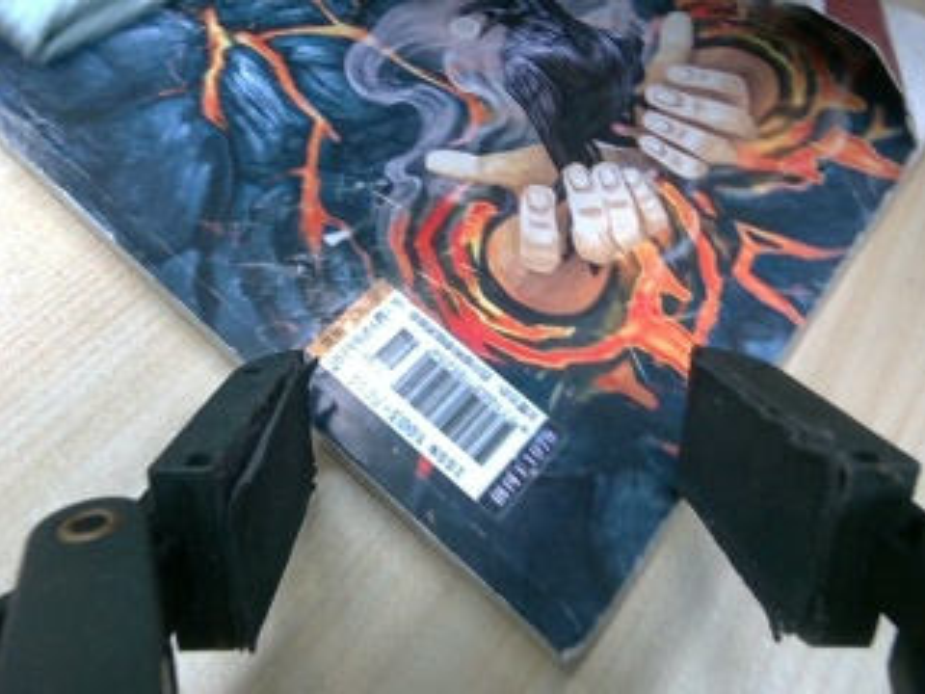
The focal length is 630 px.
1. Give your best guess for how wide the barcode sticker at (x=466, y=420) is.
About 0.8 in across.
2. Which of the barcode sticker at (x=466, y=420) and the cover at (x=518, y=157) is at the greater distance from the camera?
The cover is further.
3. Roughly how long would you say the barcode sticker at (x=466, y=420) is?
My estimate is 1.7 in.
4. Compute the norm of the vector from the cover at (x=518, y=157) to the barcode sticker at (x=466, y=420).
Just about 2.4 in.
